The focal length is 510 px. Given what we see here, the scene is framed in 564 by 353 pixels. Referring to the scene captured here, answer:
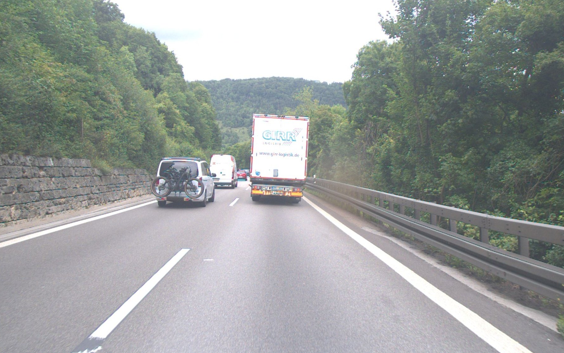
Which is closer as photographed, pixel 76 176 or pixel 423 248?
pixel 423 248

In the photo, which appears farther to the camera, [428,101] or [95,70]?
[428,101]

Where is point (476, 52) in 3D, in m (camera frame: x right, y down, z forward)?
(7.15, -4.34, 18.66)

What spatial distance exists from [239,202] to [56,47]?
10028 millimetres

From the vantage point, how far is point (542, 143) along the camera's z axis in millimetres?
18513

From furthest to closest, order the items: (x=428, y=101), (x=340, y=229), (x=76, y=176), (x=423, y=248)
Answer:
(x=428, y=101) > (x=76, y=176) > (x=340, y=229) > (x=423, y=248)

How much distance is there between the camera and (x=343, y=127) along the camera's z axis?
60673 mm

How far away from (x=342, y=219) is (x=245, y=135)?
6979 mm

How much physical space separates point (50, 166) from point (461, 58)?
14.9 m

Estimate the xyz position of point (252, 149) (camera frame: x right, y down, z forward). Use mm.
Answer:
(-1287, -1132, 22320)

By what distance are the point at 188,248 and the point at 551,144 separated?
14448 mm

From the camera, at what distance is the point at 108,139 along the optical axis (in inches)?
876

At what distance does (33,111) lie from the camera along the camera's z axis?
49.4 feet

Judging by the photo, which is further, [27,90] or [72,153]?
[72,153]

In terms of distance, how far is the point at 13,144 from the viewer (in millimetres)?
13564

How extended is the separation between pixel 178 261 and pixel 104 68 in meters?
17.8

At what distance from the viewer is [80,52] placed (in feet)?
73.9

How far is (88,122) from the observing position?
21458mm

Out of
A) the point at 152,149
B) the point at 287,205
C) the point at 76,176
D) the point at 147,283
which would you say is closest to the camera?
the point at 147,283

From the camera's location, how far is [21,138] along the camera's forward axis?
1401 cm

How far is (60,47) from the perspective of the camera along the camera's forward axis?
2032 centimetres

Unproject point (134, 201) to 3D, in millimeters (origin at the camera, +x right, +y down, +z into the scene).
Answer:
(-6610, 1060, 22832)

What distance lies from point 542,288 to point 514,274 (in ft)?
2.17
